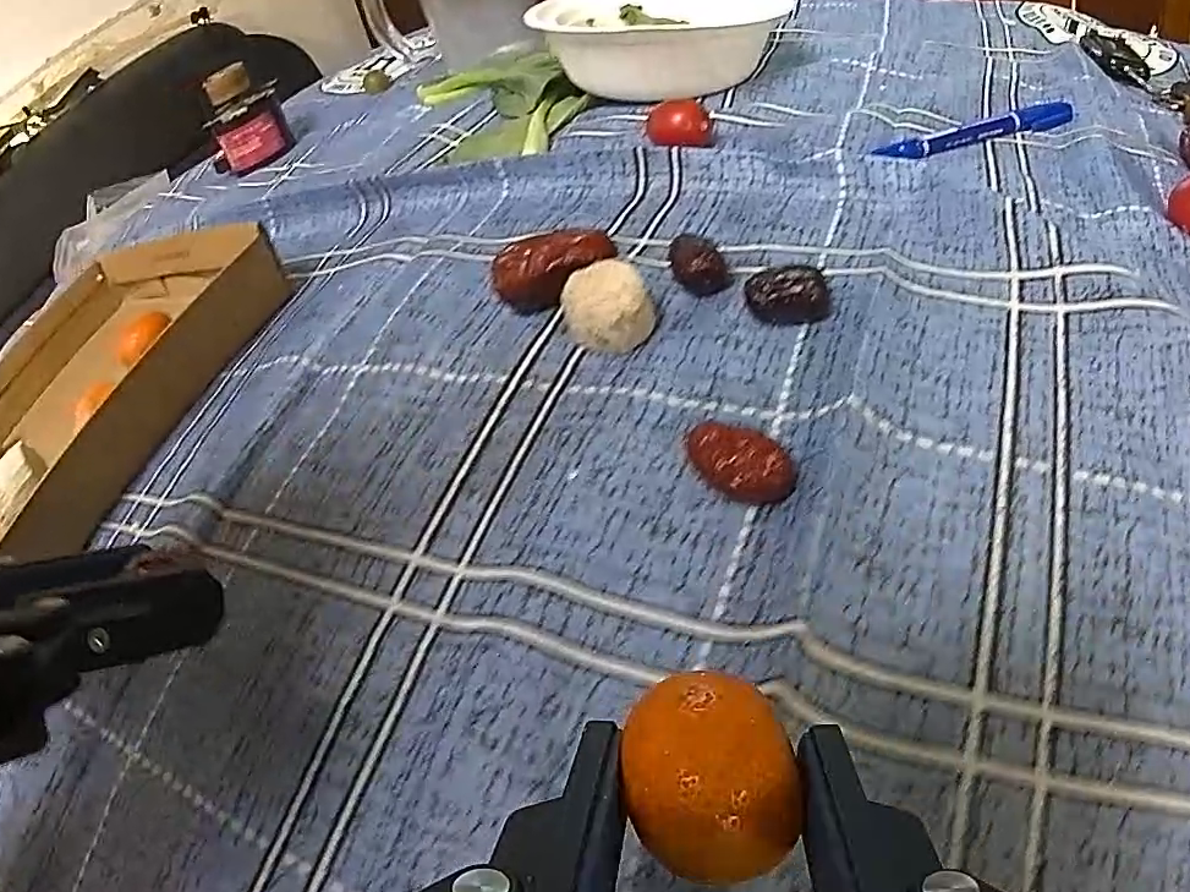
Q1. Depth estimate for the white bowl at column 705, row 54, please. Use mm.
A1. It's 328 millimetres away.

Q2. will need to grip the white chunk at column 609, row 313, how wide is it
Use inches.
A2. 1.1 inches, roughly.

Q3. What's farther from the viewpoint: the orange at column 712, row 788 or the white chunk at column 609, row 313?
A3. My answer is the white chunk.

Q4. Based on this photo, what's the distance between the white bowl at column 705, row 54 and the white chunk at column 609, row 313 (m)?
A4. roughly 0.212 metres

